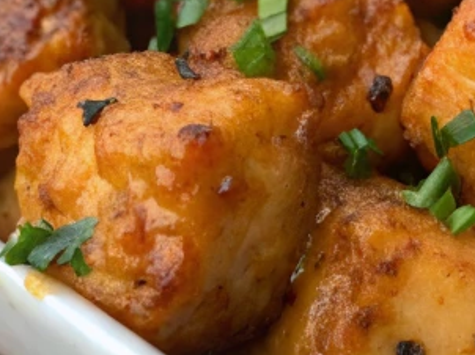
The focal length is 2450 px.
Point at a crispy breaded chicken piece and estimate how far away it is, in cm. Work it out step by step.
Location: (173, 193)
Edge pixels: (38, 74), (280, 300)
Span in pixels = √((280 - 38)² + (300 - 74)²) = 331 px
Actual span ≈ 4.1 cm
Distance = focal length · actual span / span in pixels = 2450 · 4.1 / 331 = 30.3 cm
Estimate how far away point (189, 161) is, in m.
0.298
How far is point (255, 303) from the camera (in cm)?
30.7
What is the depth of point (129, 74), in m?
0.323
